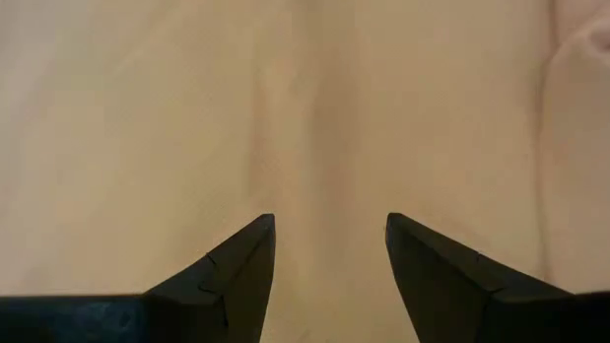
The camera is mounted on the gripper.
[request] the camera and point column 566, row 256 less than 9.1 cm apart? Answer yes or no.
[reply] No
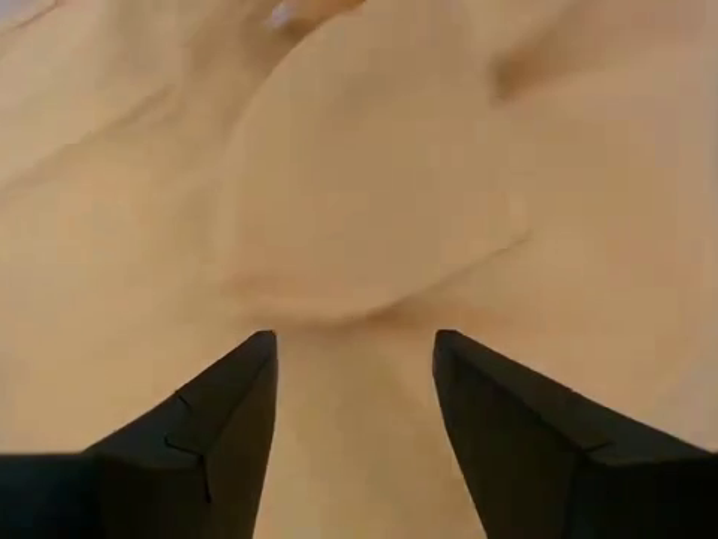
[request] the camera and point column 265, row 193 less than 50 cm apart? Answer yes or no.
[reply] Yes
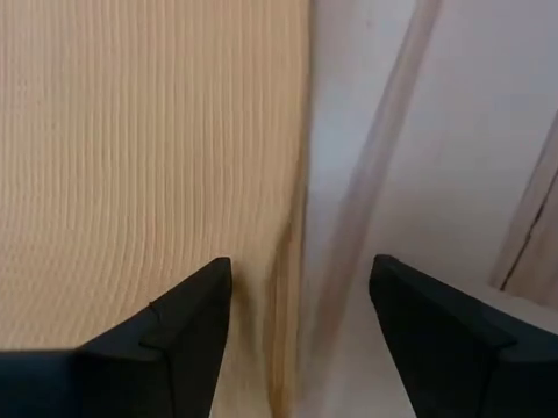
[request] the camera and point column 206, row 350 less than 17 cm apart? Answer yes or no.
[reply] Yes
